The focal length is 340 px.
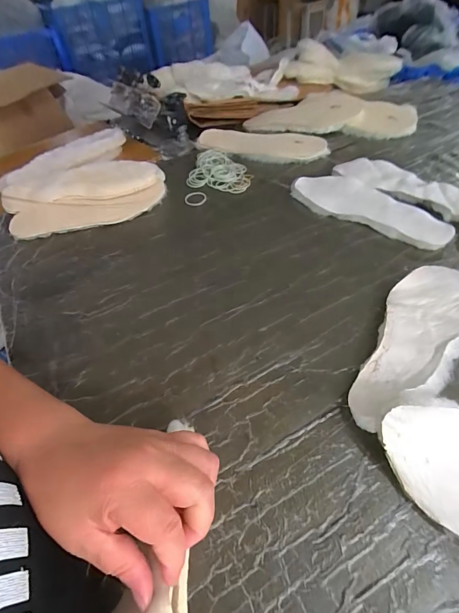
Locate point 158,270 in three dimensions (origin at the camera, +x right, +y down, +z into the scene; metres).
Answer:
(-0.109, -0.055, 0.525)

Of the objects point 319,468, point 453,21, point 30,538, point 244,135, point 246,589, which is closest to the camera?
point 30,538

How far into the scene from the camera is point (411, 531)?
28.4cm

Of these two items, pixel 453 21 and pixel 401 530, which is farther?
pixel 453 21

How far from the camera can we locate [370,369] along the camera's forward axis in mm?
375

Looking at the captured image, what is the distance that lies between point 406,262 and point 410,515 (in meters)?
0.347

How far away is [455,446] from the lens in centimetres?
30.7

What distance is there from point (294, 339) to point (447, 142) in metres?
0.621

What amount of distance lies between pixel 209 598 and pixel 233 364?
21.8cm

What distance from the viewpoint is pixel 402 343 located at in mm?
392

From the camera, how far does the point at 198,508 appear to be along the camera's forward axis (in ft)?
0.667

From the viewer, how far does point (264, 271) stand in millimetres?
513

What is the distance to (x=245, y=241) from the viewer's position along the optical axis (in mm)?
564

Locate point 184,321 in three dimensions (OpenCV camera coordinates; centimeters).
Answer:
(-6.1, 2.1, 45.8)

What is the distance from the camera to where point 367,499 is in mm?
302

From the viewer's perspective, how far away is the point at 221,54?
56.49 inches

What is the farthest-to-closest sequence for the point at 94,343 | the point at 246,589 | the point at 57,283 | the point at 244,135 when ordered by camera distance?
1. the point at 244,135
2. the point at 57,283
3. the point at 94,343
4. the point at 246,589

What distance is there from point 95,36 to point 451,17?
197.9 cm

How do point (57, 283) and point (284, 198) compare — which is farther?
point (284, 198)

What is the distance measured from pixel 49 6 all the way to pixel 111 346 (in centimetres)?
218.5

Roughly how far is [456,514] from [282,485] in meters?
0.147

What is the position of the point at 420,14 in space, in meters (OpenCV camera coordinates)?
(0.651, -0.995, 1.183)

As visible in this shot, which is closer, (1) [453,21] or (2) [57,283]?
(2) [57,283]
